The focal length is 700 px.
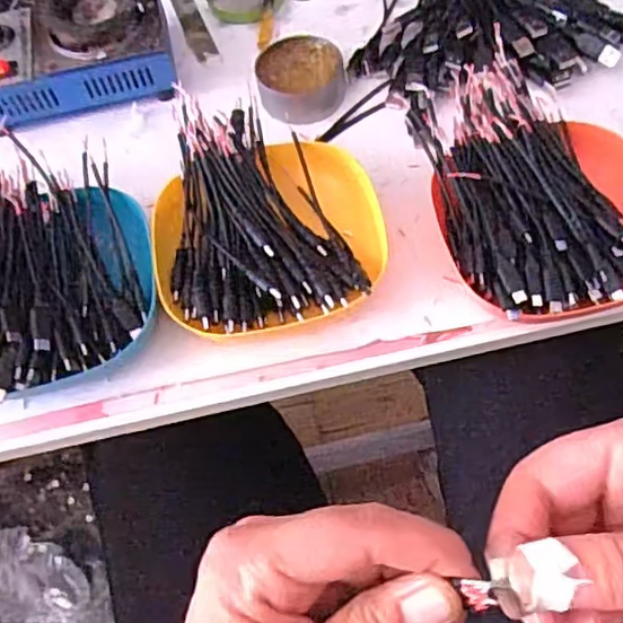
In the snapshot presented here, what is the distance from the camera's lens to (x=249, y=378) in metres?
0.41

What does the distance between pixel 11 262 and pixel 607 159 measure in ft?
1.21

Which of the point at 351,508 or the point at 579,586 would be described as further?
the point at 351,508

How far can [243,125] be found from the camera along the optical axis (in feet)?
1.52

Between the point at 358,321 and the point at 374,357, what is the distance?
2.5 centimetres

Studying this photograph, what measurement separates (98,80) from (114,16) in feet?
0.15

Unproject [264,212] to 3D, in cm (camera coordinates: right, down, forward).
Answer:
(-2.9, -6.1, 43.6)

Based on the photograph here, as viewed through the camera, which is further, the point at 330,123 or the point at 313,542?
the point at 330,123

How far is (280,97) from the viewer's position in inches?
19.87

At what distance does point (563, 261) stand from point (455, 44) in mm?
208

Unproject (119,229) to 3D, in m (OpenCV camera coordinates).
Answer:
(-0.122, -0.052, 0.454)

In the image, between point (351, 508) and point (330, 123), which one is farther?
point (330, 123)

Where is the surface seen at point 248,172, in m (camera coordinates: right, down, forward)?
(-0.039, -0.088, 0.448)

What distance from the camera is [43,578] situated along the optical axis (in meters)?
0.66

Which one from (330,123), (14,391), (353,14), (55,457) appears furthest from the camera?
(55,457)

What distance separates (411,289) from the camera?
430 mm

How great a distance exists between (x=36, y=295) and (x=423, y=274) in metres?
0.23

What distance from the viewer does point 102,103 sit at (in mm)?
529

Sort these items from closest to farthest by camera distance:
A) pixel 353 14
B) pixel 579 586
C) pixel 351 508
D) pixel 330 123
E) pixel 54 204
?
pixel 579 586, pixel 351 508, pixel 54 204, pixel 330 123, pixel 353 14

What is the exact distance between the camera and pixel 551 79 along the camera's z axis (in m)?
0.49

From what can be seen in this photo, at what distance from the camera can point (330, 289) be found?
1.348 ft

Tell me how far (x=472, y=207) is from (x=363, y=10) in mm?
248

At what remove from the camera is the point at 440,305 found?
42.2cm
